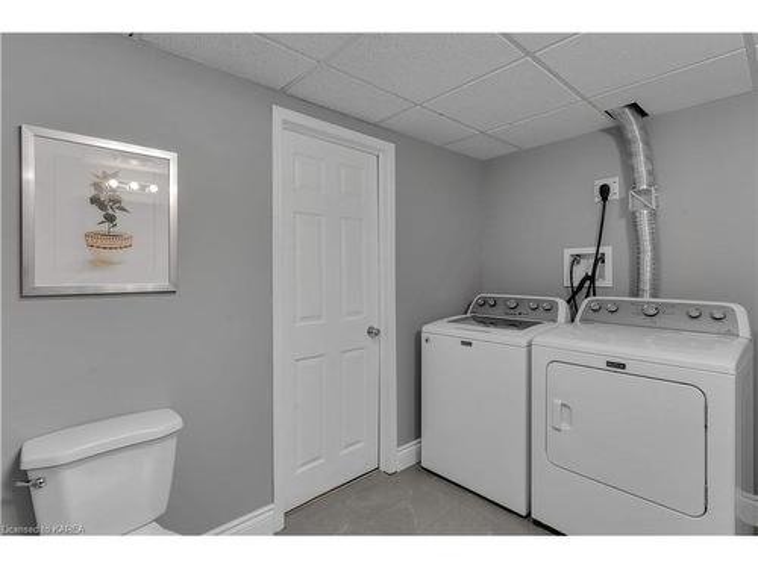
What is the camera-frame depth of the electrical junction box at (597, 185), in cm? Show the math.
Edges: (593, 189), (619, 189)
Actual span across the view ~ 16.1 cm
Span in the image = 619 - 593 = 26 px
Focal length ~ 370 px
Distance = focal length * actual span / span in the image = 370 * 16.1 / 26 = 229.1 cm
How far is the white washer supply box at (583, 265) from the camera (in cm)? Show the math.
Edges: (562, 267), (612, 267)
Actual span across the view ~ 33.5 cm
Span in the image = 612 - 562 = 50 px
Distance = focal length * actual span / span in the image = 370 * 33.5 / 50 = 247.9 cm
